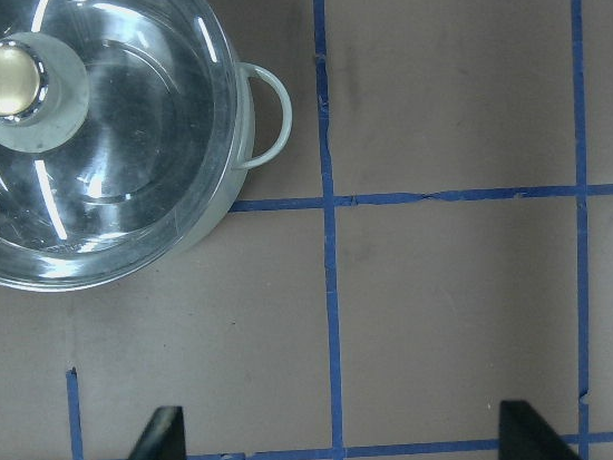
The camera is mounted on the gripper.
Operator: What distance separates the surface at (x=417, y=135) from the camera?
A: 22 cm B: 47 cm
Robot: B
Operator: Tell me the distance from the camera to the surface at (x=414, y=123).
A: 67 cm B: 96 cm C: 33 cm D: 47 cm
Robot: D
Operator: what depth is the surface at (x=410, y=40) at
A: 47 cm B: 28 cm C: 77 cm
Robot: A
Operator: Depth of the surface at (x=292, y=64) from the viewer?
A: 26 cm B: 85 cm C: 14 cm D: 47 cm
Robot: D
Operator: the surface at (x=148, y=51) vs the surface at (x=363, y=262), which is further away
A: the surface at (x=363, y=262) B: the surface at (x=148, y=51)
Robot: A
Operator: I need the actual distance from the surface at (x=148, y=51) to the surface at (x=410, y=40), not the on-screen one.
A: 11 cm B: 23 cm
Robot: B
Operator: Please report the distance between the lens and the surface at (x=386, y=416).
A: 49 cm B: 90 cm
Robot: A
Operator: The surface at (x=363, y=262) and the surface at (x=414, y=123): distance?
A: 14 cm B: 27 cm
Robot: A
